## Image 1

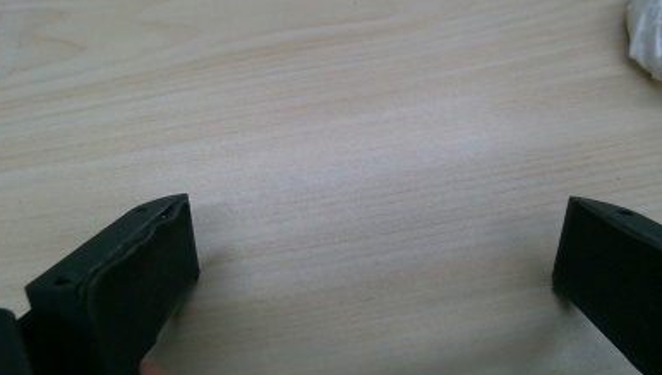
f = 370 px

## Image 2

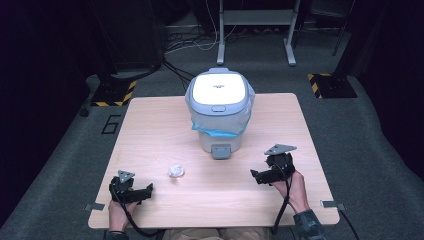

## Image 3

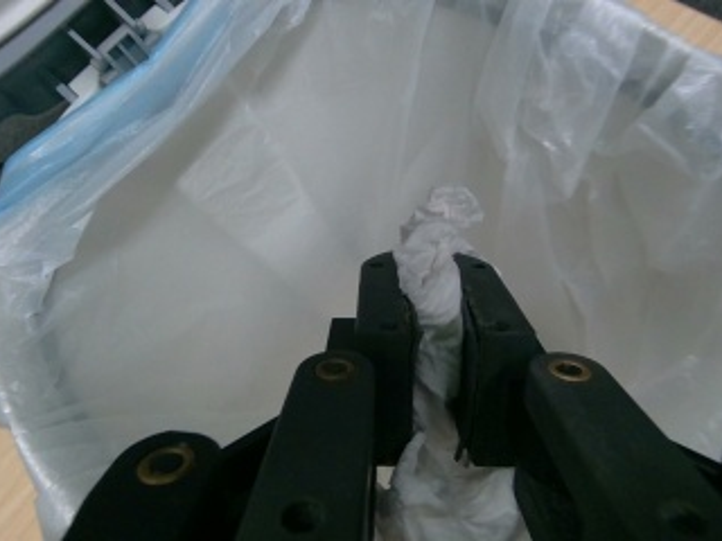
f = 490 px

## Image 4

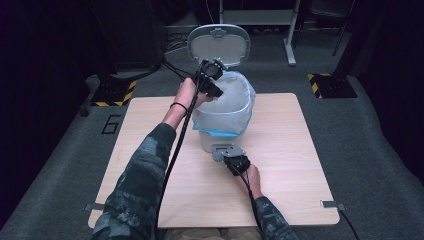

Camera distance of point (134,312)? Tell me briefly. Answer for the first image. The z-distance from the camera to point (134,312) is 0.065 m.
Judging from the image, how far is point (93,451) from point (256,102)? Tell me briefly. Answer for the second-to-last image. A string stretched from point (93,451) to point (256,102) would measure 0.130 m.
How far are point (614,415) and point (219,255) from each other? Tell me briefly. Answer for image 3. The distance from point (614,415) to point (219,255) is 0.188 m.
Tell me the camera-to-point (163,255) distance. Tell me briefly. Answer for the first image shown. Seen from the camera, point (163,255) lies at a depth of 0.073 m.
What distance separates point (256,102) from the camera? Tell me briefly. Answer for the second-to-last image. In camera coordinates, point (256,102) has a depth of 0.189 m.
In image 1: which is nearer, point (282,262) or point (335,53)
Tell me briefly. Depth-wise, of point (282,262) and point (335,53), the nearer is point (282,262).
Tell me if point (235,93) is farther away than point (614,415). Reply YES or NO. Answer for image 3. YES
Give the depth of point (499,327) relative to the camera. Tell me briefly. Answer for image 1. Point (499,327) sits 0.089 m from the camera.
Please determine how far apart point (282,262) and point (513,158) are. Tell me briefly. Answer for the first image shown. A straight line from point (282,262) to point (513,158) would be 0.074 m long.
